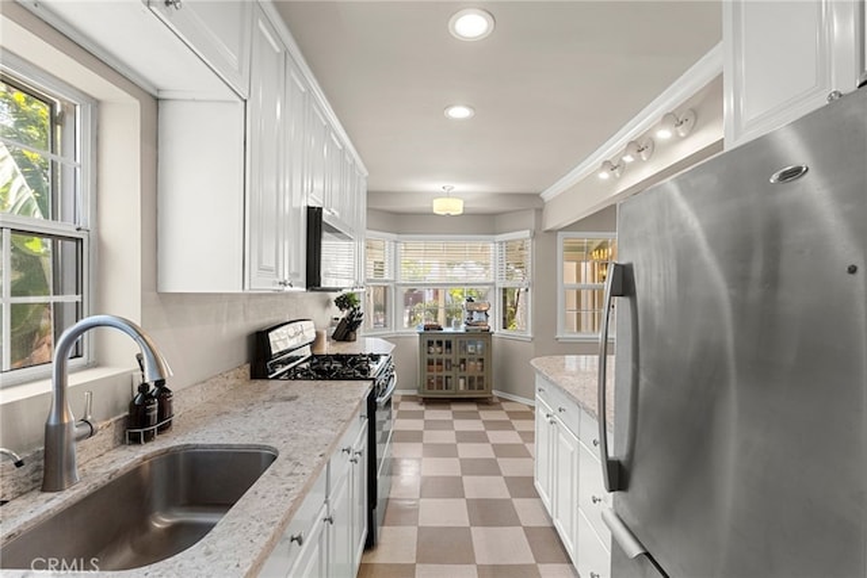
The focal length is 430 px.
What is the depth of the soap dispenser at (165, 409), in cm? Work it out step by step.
Edge pixels: (161, 379), (167, 430)
Physical span ≈ 16.8 cm
Apparent span = √((167 − 161)² + (430 − 379)²) = 51 px
Distance = focal length × physical span / apparent span = 430 × 16.8 / 51 = 141.6 cm
